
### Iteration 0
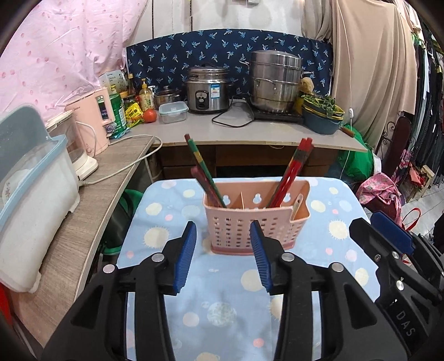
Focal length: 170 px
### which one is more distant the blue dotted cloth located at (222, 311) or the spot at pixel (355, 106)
the spot at pixel (355, 106)

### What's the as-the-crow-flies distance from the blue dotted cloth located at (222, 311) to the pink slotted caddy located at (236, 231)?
around 0.156 m


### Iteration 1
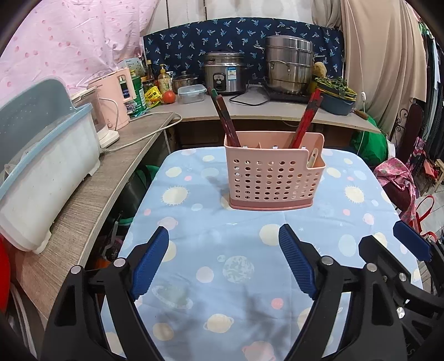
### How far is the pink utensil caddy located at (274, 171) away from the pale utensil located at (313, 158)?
around 0.108 m


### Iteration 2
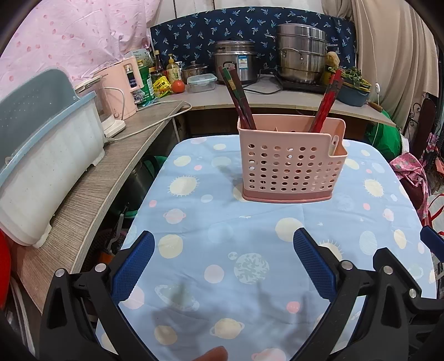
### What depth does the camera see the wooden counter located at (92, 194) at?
around 0.284 m

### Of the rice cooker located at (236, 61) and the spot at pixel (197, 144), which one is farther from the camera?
the rice cooker located at (236, 61)


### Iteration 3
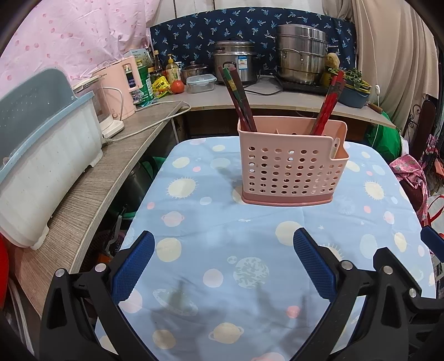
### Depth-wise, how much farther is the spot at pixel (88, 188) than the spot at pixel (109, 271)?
around 0.234 m

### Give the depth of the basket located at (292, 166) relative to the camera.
around 0.243 m

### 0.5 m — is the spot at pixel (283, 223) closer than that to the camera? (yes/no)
yes

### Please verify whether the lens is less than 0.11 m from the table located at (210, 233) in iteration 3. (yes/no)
no

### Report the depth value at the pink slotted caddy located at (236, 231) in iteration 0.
around 0.281 m

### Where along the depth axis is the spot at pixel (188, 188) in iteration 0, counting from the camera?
around 0.496 m

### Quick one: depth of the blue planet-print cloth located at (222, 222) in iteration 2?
around 0.293 m

